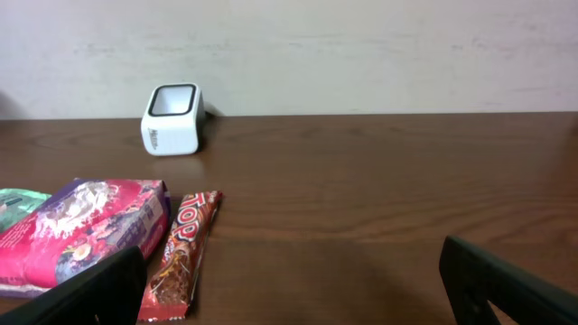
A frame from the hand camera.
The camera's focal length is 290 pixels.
What's the straight-line gap from fingertip to the teal wrapper packet at (21,201), in centimetres? A rough figure will do. Answer in JSON. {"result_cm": 38}
